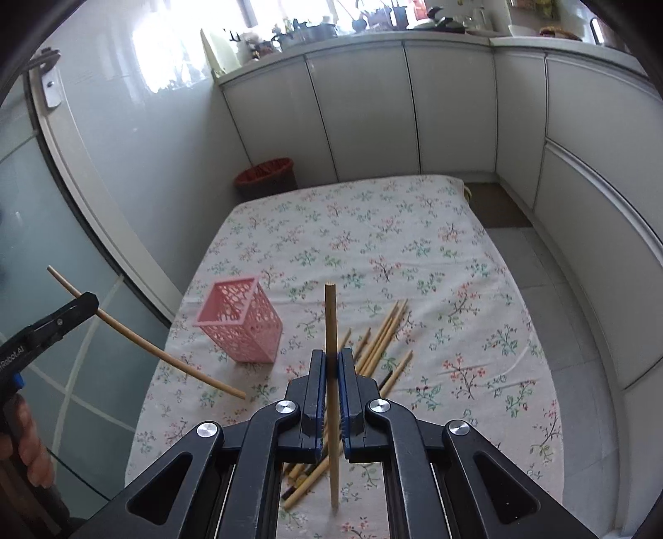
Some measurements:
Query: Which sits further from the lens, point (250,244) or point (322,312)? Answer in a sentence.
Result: As for point (322,312) and point (250,244), the farther away is point (250,244).
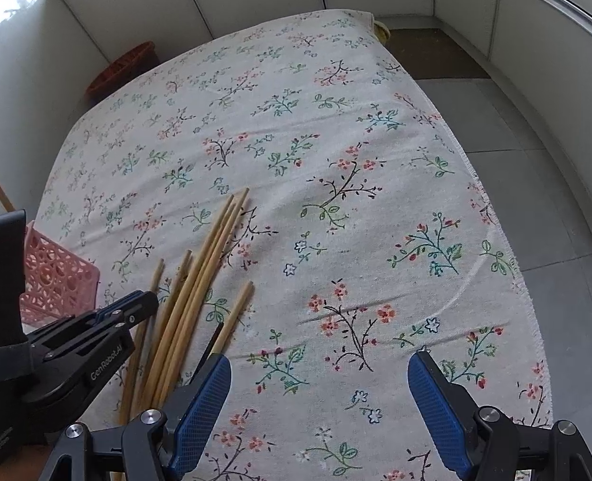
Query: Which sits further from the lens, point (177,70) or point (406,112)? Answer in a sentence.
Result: As for point (406,112) and point (177,70), the farther away is point (177,70).
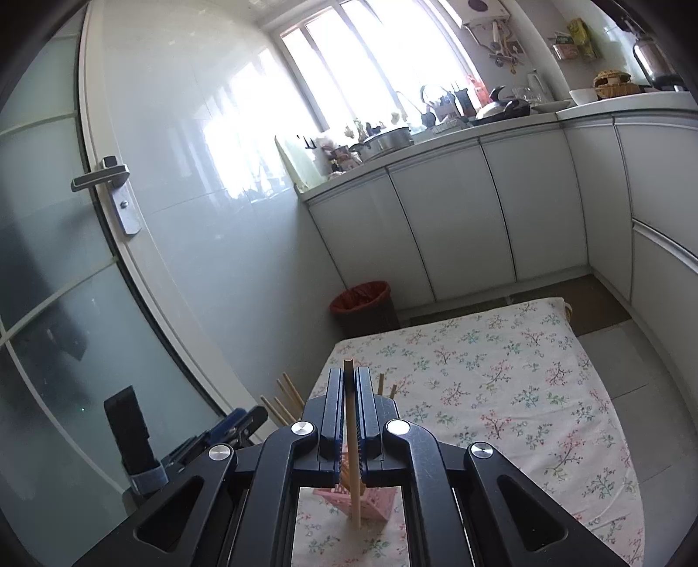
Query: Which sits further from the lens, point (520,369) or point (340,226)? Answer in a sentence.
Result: As for point (340,226) and point (520,369), the farther away is point (340,226).
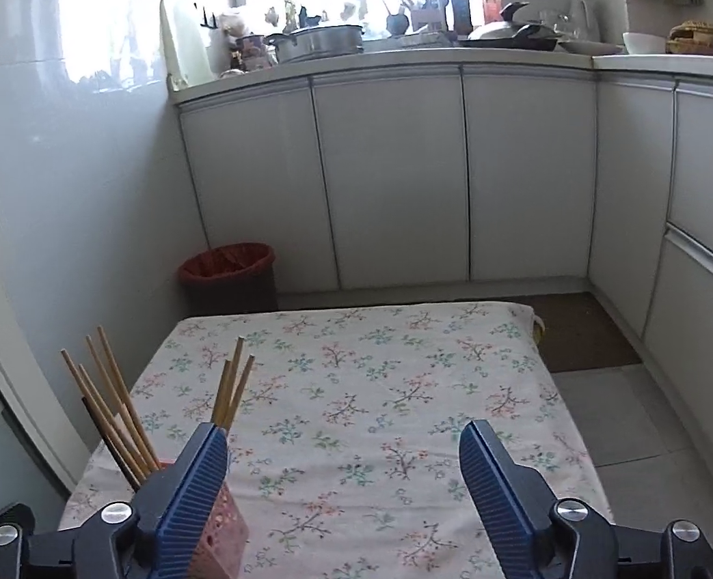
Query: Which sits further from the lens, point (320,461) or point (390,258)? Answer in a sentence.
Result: As for point (390,258) and point (320,461), the farther away is point (390,258).
